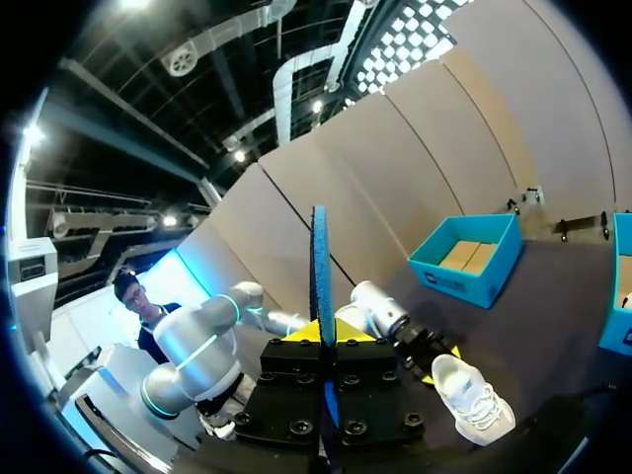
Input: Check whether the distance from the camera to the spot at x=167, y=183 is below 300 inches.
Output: yes
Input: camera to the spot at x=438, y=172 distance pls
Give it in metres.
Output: Looks like 1.820 metres.
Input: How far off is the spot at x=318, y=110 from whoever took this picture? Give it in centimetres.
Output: About 550.1 centimetres from the camera.
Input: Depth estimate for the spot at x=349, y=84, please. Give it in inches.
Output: I'd estimate 193.8 inches.
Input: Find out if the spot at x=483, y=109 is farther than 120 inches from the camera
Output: no
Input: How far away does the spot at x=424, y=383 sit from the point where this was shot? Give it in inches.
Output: 16.9 inches, roughly.
